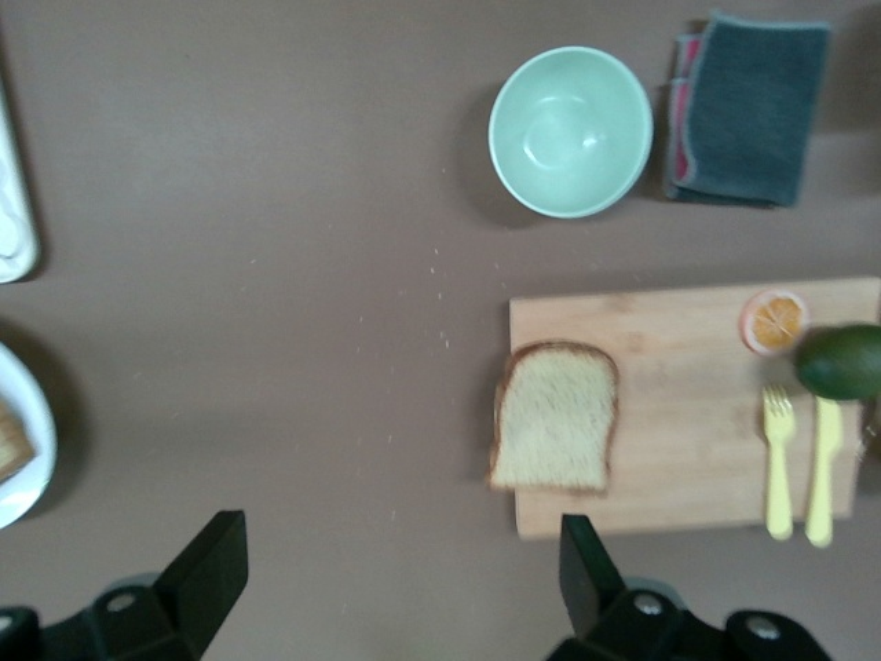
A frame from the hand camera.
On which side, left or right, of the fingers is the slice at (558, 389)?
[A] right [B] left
A
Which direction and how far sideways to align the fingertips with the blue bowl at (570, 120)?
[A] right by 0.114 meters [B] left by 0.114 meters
A
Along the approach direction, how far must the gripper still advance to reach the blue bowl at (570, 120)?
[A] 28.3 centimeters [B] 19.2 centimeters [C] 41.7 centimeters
A
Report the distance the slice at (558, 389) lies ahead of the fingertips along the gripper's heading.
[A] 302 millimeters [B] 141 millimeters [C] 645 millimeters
A
